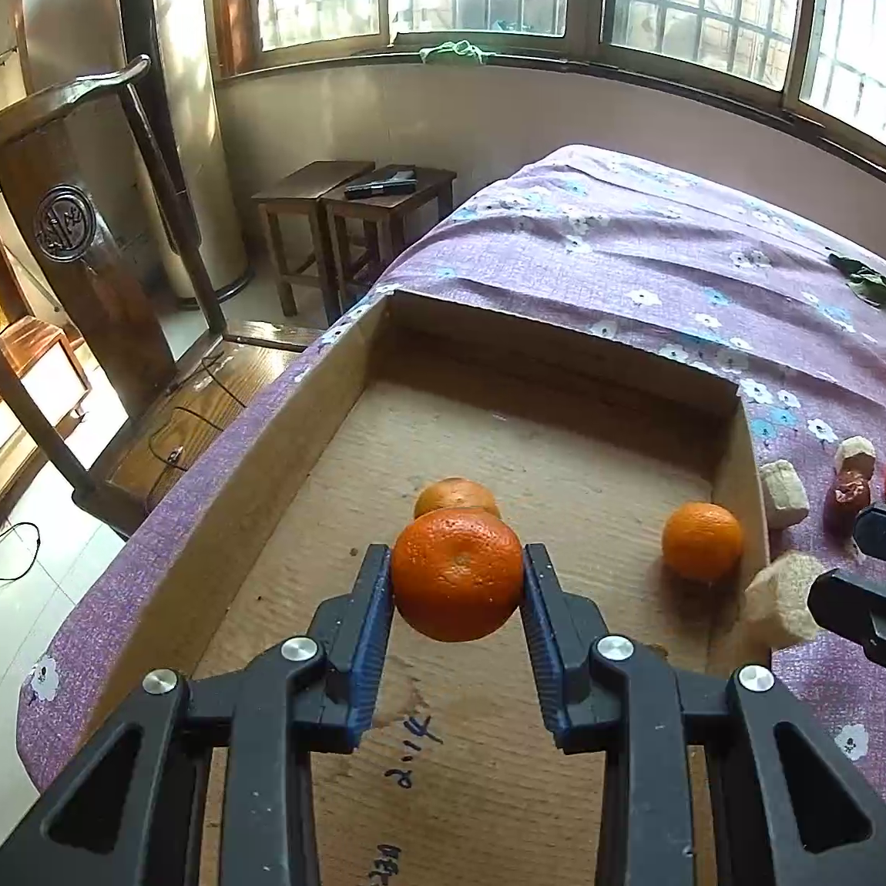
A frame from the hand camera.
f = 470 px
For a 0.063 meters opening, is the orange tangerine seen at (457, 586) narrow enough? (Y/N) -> Y
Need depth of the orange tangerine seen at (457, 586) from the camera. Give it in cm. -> 10.2 centimeters
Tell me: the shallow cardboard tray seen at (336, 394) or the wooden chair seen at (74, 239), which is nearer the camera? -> the shallow cardboard tray
